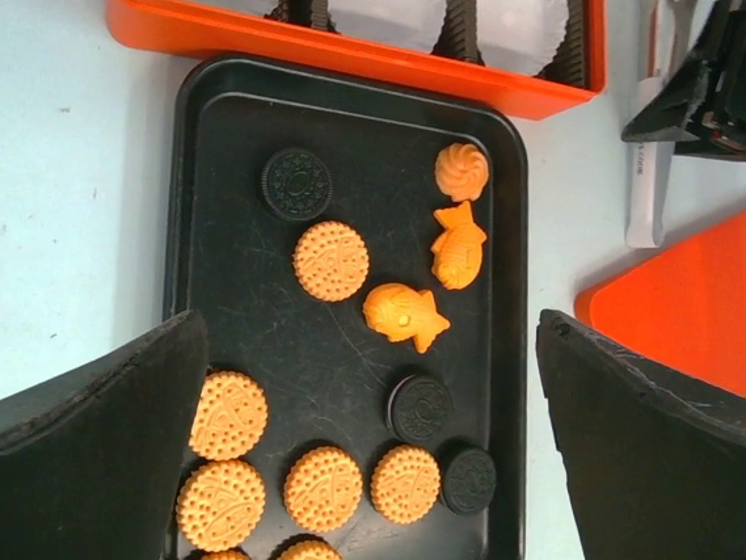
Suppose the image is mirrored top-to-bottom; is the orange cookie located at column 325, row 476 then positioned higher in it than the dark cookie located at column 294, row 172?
yes
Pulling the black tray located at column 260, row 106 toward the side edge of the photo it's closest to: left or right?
left
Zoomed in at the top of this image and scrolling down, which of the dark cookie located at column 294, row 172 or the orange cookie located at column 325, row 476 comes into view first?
the dark cookie
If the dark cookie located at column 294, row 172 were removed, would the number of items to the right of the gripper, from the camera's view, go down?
no
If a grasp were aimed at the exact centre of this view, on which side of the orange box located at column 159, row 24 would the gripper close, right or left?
right
